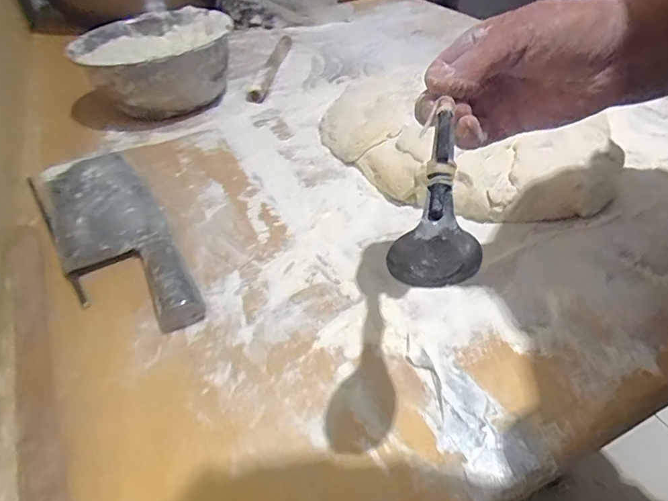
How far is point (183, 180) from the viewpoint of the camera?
51.1cm

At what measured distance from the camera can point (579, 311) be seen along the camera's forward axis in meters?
0.336

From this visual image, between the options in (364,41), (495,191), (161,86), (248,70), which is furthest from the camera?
(364,41)

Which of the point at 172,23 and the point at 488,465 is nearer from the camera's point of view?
the point at 488,465

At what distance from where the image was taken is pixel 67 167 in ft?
1.729

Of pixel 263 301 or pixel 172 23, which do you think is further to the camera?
pixel 172 23

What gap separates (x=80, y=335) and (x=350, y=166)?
0.313 meters

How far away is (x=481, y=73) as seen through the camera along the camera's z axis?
0.865ft

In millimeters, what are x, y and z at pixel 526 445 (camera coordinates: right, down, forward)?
(111, 112, 264)

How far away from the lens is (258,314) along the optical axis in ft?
1.192

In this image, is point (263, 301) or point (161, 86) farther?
point (161, 86)

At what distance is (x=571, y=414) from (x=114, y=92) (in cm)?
59.6

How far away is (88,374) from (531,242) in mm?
363

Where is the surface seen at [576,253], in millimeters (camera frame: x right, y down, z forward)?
(205, 3, 389)

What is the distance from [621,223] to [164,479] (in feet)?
1.364

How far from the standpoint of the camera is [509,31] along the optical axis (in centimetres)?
25.8

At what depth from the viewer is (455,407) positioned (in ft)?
0.935

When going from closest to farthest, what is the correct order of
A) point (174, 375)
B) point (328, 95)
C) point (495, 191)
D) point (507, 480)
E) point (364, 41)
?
point (507, 480) → point (174, 375) → point (495, 191) → point (328, 95) → point (364, 41)

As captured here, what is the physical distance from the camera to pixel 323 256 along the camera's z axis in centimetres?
41.3

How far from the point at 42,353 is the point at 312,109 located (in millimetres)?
438

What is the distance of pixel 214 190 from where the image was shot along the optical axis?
496 mm

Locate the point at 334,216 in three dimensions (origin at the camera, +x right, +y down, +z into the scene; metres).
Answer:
(0.000, -0.033, 0.448)

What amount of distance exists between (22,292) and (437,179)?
1.077ft
